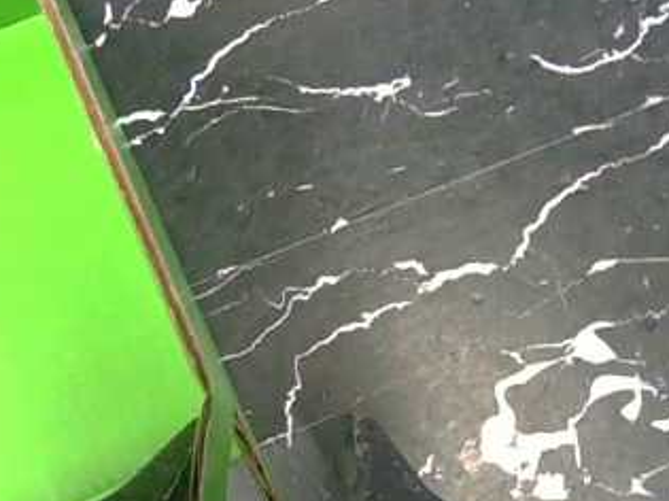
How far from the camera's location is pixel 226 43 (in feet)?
0.770

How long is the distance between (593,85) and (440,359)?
76mm

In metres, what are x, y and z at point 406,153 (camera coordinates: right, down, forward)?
(0.017, -0.023, 0.227)

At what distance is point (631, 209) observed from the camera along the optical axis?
22.1 centimetres

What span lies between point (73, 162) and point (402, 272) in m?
0.085

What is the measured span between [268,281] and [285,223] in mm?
15

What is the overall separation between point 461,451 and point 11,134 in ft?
0.440

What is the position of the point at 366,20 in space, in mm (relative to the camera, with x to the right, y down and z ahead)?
(8, -57, 234)

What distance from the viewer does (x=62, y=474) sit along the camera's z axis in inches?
8.32

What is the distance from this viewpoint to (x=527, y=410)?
0.699ft

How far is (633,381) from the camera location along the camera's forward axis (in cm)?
21.3

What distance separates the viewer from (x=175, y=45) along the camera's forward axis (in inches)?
9.26

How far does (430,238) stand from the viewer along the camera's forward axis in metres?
0.222

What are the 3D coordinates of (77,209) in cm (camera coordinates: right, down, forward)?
(-6.3, -1.0, 22.5)

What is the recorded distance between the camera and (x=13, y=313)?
22.0 cm

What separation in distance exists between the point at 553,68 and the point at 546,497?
10.3cm

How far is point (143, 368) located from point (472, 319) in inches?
3.10

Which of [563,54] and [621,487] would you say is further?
[563,54]

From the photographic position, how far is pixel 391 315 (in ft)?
0.719
